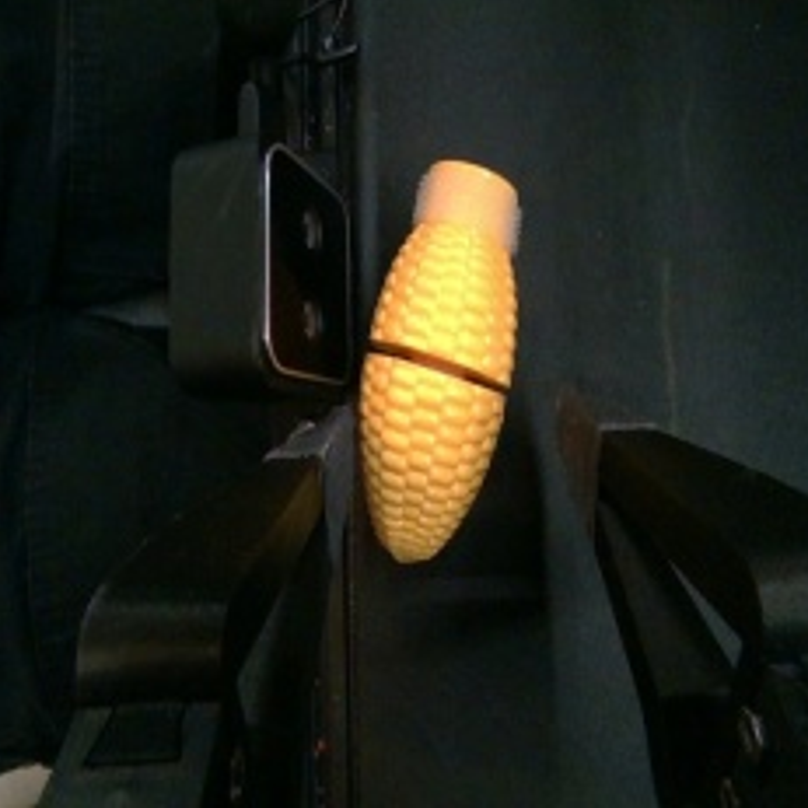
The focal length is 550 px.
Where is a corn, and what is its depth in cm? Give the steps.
Pixel: (438, 372)
Edge pixels: (367, 349), (508, 377)
Span in the image = sqrt((508 - 367)^2 + (377 - 349)^2) = 144 px
Actual span ≈ 3.7 cm
Distance from the camera = focal length * actual span / span in the image = 550 * 3.7 / 144 = 14.1 cm
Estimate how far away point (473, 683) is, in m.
0.167
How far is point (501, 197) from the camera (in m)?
0.148
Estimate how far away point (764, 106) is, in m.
0.176
